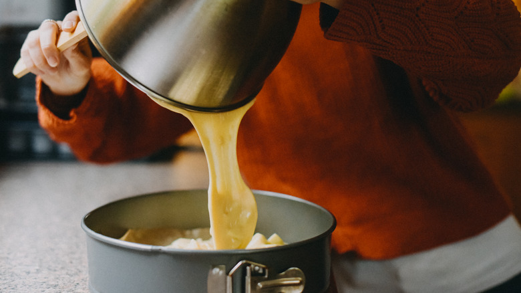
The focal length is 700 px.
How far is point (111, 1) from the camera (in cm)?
69.3
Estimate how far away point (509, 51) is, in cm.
85.8
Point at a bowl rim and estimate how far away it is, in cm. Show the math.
Location: (205, 251)
Opposite edges: (83, 229), (335, 225)
Apparent size = sqrt((335 - 83)^2 + (229 - 225)^2) = 252 px
Physical size ≈ 25.7 cm
Distance from the camera = focal length * physical size / apparent size = 700 * 25.7 / 252 = 71.4 cm
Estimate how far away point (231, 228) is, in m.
0.872
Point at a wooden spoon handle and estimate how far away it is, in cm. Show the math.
Location: (60, 45)
Opposite edges: (13, 74), (84, 29)
Apparent size = sqrt((84 - 13)^2 + (74 - 29)^2) = 84 px
Physical size ≈ 10.0 cm
Distance from the camera = focal length * physical size / apparent size = 700 * 10.0 / 84 = 83.3 cm
